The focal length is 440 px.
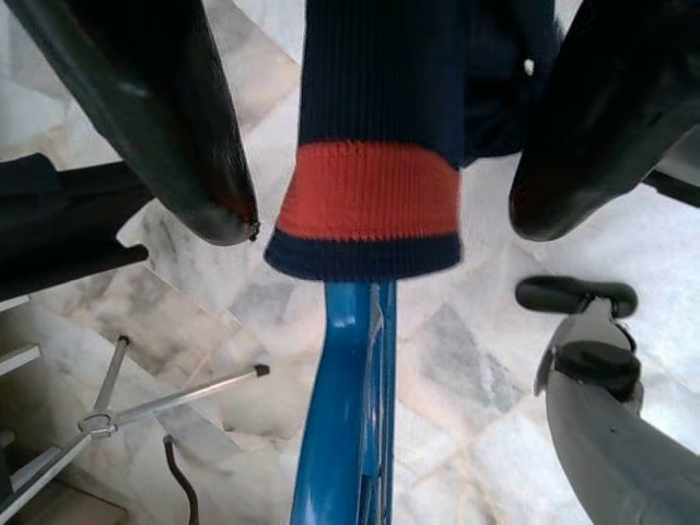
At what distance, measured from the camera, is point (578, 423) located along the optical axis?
0.338 metres

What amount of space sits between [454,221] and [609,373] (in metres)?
0.382

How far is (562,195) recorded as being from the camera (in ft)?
0.264

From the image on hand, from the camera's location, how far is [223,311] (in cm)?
100.7

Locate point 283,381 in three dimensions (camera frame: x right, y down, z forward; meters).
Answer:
(-0.150, 0.255, 1.011)

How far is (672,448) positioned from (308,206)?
32.5 centimetres

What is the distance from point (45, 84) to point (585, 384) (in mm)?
1229

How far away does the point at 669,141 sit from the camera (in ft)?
0.208

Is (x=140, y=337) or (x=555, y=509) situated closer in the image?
(x=555, y=509)

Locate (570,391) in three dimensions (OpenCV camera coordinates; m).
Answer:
(0.194, 0.105, 0.379)

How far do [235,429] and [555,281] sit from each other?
2.747 ft

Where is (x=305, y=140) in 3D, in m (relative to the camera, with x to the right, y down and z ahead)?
(-0.007, -0.022, 0.072)

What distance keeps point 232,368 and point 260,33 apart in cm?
73.0

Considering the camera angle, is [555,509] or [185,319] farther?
[185,319]

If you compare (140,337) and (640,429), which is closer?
(640,429)

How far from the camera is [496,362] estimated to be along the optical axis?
0.809 meters

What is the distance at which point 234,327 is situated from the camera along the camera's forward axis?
3.315 ft

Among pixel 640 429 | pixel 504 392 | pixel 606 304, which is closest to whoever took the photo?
pixel 640 429

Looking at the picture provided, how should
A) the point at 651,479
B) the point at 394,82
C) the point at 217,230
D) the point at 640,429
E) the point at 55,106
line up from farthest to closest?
the point at 55,106, the point at 640,429, the point at 651,479, the point at 217,230, the point at 394,82

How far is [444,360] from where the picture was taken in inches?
33.85

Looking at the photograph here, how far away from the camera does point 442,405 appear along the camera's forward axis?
2.922ft

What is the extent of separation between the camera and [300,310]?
94.1 cm

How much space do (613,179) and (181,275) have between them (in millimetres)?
1040
